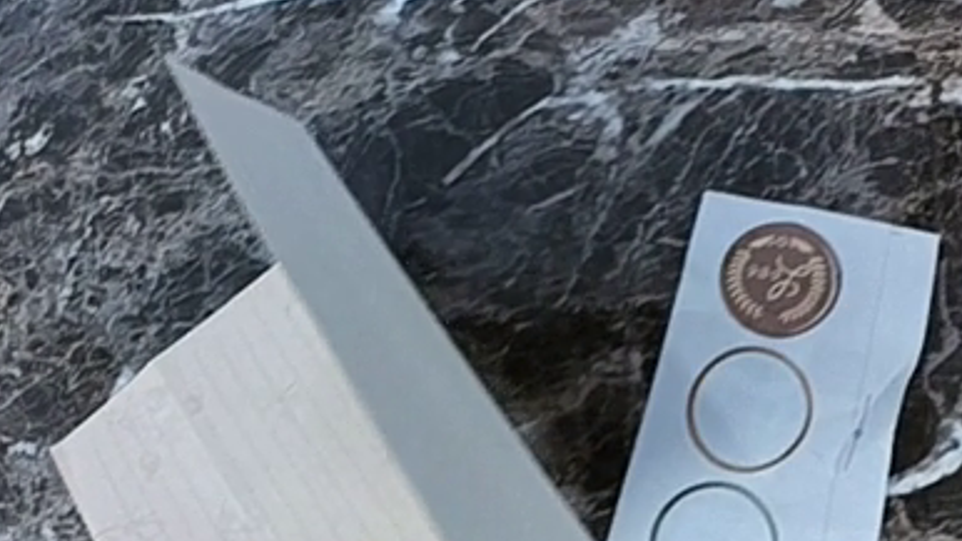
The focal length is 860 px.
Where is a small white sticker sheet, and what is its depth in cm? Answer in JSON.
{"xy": [748, 522], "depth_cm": 20.3}
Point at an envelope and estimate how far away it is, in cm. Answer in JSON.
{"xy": [332, 534], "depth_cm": 23.3}
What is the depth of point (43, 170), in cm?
30.9
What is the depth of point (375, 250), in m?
0.20
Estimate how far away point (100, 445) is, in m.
0.25
